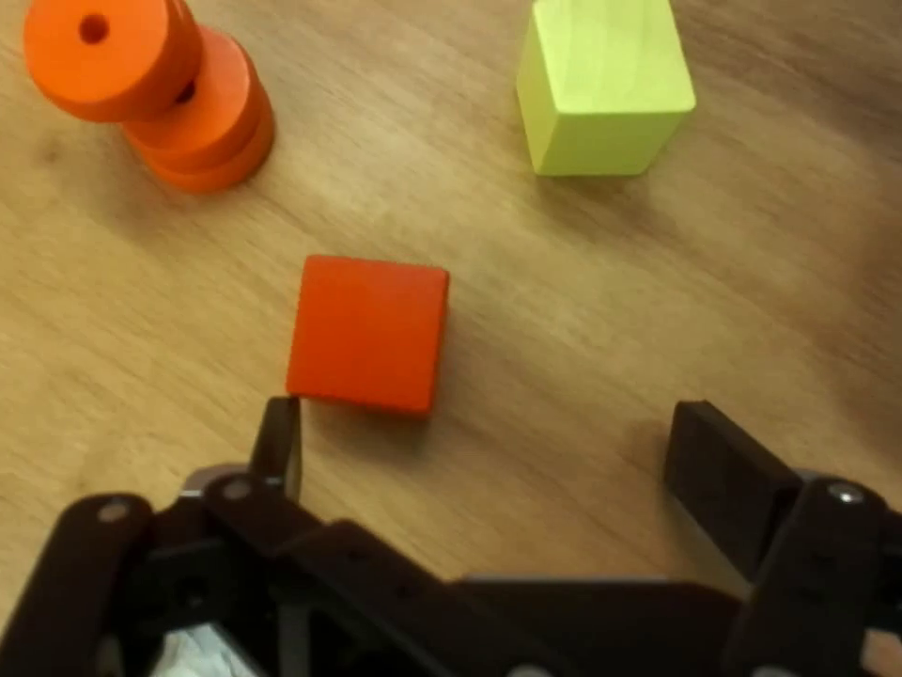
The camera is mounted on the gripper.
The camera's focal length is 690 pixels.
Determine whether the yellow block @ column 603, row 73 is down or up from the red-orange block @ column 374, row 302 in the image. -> Up.
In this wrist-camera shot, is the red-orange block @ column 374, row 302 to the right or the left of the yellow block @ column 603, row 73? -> Left.
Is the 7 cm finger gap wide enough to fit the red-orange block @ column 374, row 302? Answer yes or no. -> Yes.
